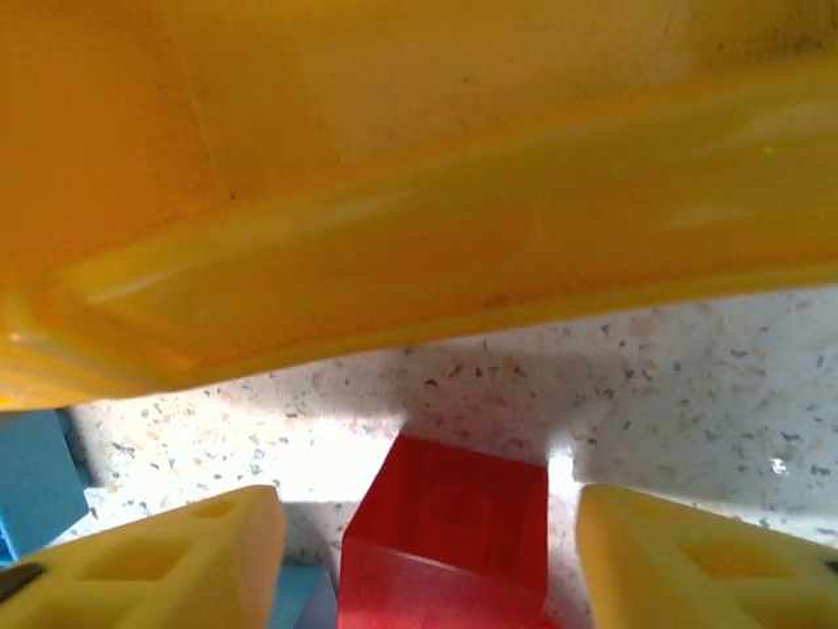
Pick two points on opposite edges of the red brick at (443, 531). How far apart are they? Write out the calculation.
True size ≈ 3.4 cm
Opposite edges: (345, 531), (546, 531)
Size in the image = 546 - 345 = 201 px
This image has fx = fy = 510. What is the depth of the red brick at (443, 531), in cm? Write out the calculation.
Distance from the camera = focal length * true size / size in the image = 510 * 3.4 / 201 = 8.6 cm
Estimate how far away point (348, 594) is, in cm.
8.3
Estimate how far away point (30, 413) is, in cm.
11.8
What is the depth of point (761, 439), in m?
0.091
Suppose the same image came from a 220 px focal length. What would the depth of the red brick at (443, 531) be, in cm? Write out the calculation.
Distance from the camera = focal length * true size / size in the image = 220 * 3.4 / 201 = 3.7 cm
